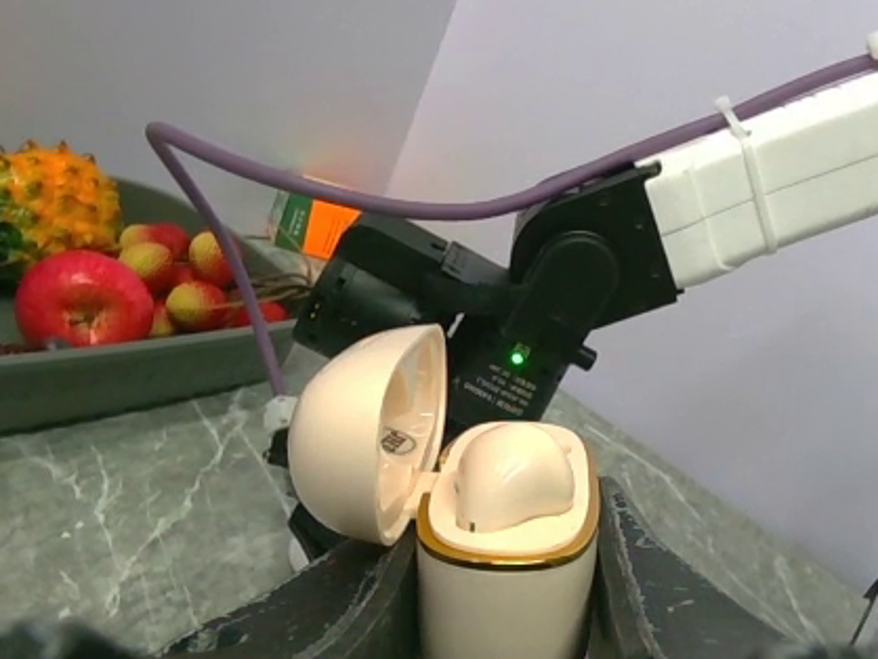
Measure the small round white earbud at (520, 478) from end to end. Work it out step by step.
Physical size ≈ 1.4 cm
Edges: (458, 478), (574, 478)
Size in pixels = 574 - 458 = 116 px
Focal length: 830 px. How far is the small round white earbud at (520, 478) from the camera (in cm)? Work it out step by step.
Distance = focal length * physical size / size in pixels = 830 * 1.4 / 116 = 10.0 cm
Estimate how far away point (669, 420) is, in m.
0.865
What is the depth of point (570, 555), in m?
0.093
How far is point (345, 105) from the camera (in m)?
0.905
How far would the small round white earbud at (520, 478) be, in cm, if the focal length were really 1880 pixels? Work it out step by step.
Distance = focal length * physical size / size in pixels = 1880 * 1.4 / 116 = 22.7 cm
